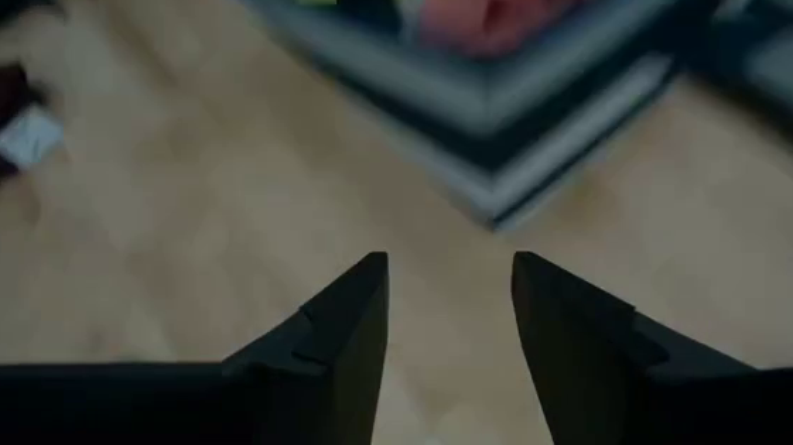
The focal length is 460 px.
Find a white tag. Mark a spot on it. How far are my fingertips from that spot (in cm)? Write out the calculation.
Where the fingertips would meet: pixel (451, 271), depth ≈ 10.9 cm
White tag: pixel (30, 134), depth ≈ 46.0 cm
Forward = object depth − fingertip depth = 46.0 − 10.9 = 35.1 cm
Right of the fingertips ≈ -39.2 cm
Down from the fingertips ≈ -7.8 cm
Straight-line distance = √(forward² + right² + down²) = √(35.1² + (-39.2)² + (-7.8)²) = 53.2 cm
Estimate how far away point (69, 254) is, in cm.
41.3
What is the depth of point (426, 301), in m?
0.35
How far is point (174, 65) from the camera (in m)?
0.49
